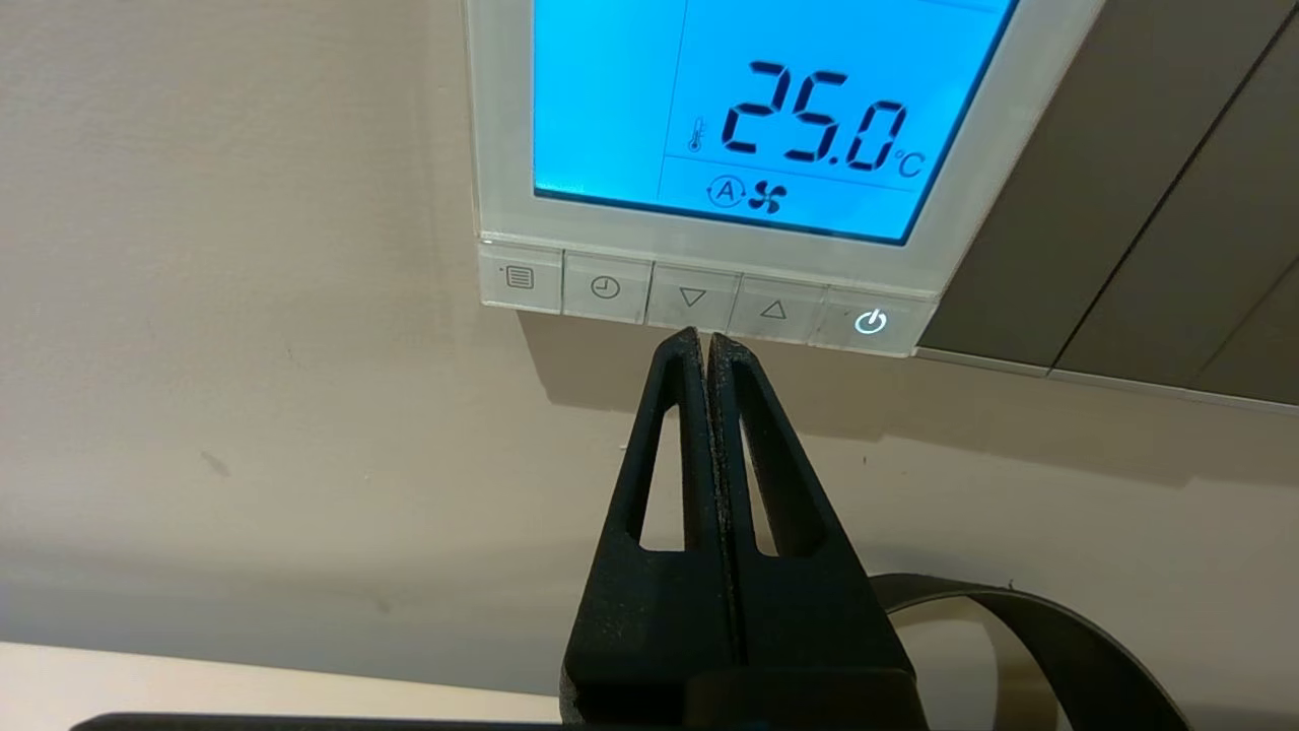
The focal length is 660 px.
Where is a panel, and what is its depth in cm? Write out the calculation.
Location: (974, 202)
Endpoints: (476, 178), (1006, 178)
Size in the image = 1006 − 476 = 530 px
Physical size ≈ 8.5 cm
Distance from the camera = focal length × physical size ÷ size in the image = 660 × 8.5 ÷ 530 = 10.6 cm
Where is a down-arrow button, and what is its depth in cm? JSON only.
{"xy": [691, 296], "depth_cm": 12.2}
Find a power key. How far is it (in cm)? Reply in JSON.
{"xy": [870, 322], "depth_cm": 12.4}
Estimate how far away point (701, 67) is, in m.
0.10
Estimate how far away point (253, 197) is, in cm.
13.2
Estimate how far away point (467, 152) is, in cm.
12.2
